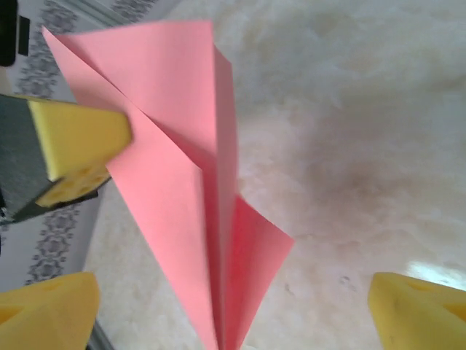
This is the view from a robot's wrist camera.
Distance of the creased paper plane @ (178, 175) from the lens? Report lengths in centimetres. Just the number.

12.6

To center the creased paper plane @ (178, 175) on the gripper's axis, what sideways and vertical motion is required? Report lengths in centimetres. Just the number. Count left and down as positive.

2.4, -1.9

